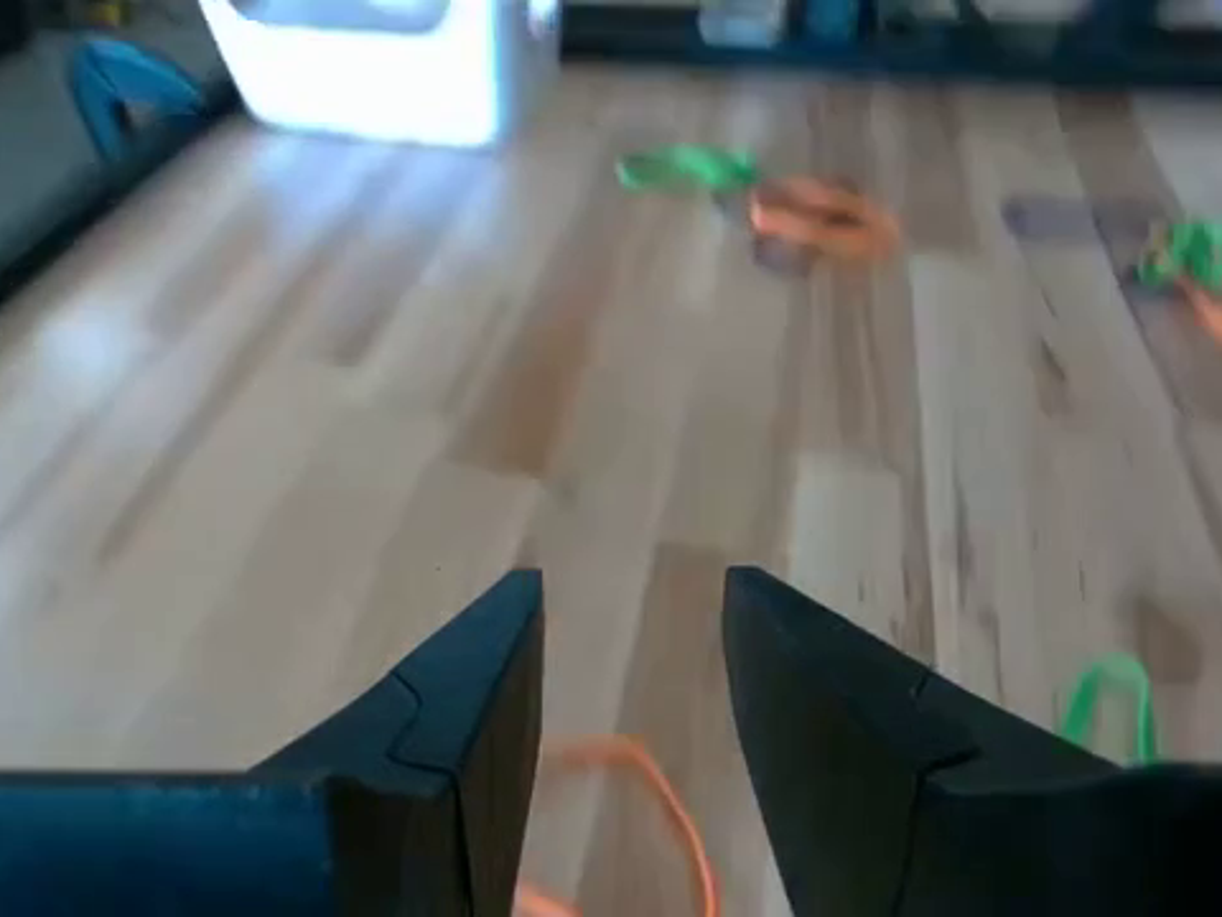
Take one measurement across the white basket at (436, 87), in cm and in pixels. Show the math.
Real size ≈ 19.2 cm
Edges: (230, 73), (553, 73)
Apparent size = 553 - 230 = 323 px
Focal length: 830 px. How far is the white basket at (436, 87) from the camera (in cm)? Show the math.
Distance from the camera = focal length · real size / apparent size = 830 · 19.2 / 323 = 49.3 cm
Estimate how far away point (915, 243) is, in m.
0.392
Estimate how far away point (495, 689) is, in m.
0.070
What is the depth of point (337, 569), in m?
0.271
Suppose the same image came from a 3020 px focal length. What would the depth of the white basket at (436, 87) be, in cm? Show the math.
Distance from the camera = focal length · real size / apparent size = 3020 · 19.2 / 323 = 179.5 cm
